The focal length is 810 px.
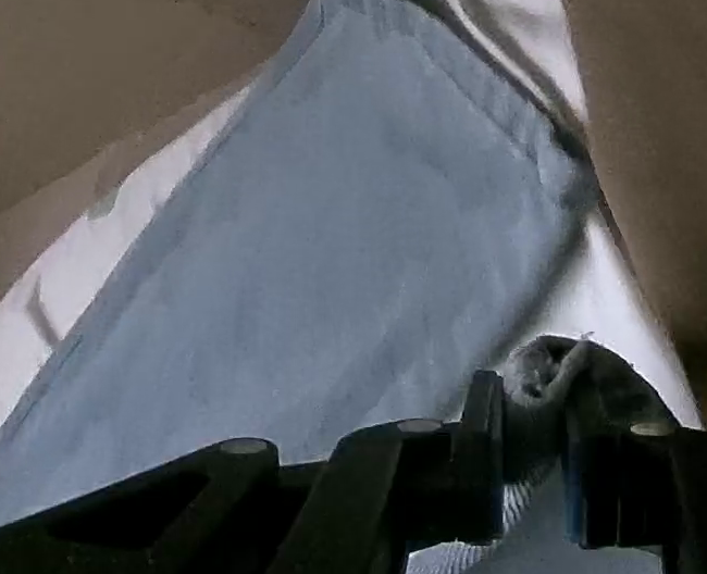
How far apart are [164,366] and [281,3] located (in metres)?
0.198

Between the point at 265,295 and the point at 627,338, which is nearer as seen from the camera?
the point at 627,338

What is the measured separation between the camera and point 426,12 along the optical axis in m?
0.322

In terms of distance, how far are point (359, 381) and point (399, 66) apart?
0.433ft

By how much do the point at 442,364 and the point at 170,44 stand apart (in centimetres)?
26.5

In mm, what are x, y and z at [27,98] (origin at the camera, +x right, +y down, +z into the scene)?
(-230, -122, 520)

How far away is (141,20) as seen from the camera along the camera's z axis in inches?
16.75

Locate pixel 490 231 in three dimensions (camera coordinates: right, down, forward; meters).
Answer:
(0.049, -0.020, 0.290)

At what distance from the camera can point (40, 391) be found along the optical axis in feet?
1.701

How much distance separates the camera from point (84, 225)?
0.540m

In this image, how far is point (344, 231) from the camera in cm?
34.7

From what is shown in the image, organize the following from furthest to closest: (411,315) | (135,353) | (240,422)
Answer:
(135,353) > (240,422) > (411,315)

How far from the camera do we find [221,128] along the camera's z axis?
0.434 m

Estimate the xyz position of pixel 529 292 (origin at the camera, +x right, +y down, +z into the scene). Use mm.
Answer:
(60, 2, 275)

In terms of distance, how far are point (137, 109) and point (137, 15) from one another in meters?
0.108

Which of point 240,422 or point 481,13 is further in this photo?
point 240,422

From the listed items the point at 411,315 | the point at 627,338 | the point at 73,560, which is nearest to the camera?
the point at 73,560

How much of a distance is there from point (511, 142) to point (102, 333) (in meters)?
0.293

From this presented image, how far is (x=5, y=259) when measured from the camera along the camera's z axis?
0.678 m

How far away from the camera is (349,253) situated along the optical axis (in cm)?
34.3

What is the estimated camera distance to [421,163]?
32.0cm

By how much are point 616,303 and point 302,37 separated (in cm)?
22.0

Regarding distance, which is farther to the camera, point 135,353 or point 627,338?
point 135,353
